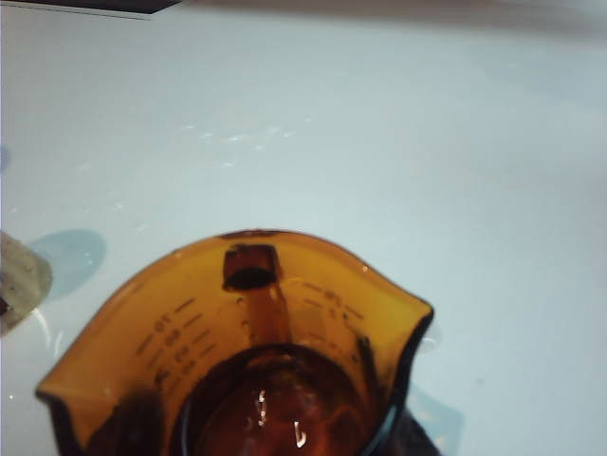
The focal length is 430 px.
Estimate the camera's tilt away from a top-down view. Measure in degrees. About 48 deg.
